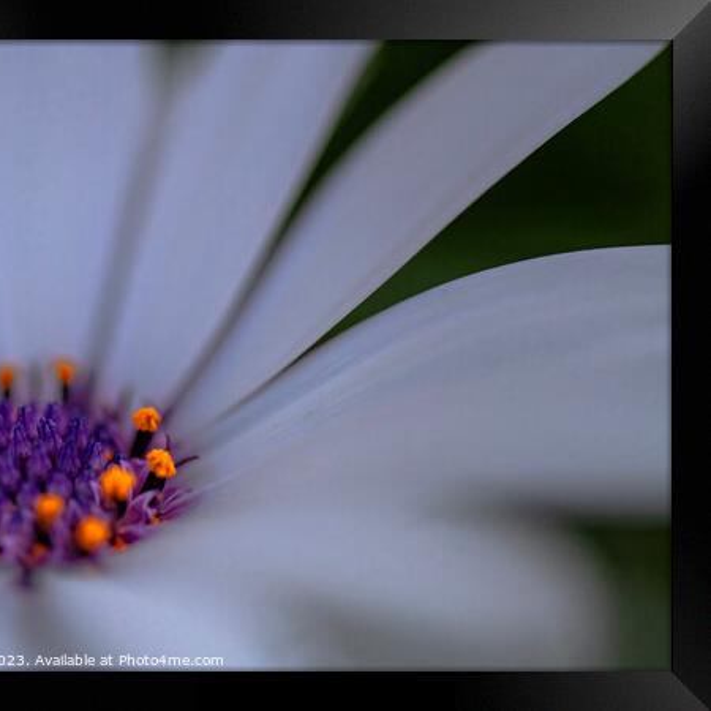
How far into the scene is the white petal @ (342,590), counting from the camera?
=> 6.2 centimeters
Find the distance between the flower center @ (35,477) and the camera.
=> 7.2 centimeters
